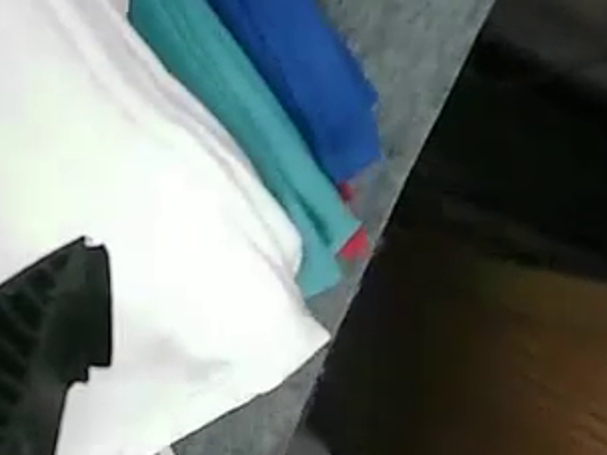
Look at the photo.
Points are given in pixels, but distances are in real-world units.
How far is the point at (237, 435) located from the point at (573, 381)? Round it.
12 cm

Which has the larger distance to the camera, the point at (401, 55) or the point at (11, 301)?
The point at (401, 55)

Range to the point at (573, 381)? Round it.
32 cm

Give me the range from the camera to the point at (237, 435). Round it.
26 cm

